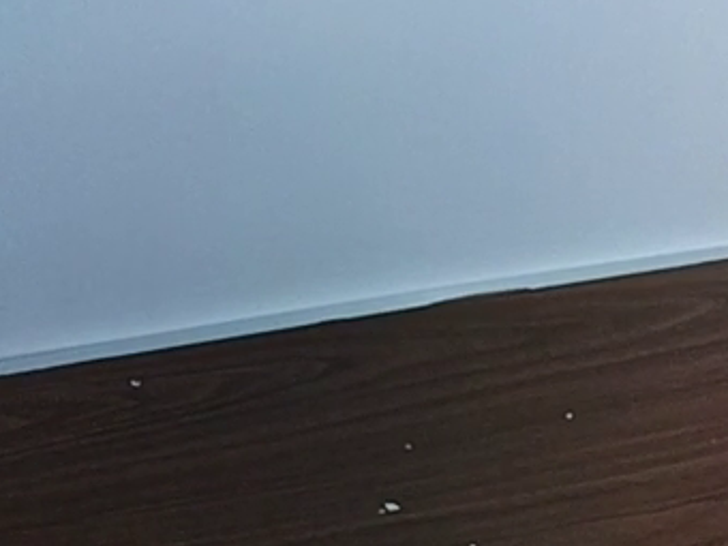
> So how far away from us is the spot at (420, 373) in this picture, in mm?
503
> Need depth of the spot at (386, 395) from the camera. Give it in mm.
489
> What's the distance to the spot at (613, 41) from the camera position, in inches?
19.1
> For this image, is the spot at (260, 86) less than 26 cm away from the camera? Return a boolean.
false
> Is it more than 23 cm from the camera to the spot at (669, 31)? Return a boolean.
true
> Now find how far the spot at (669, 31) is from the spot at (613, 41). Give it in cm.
4.8
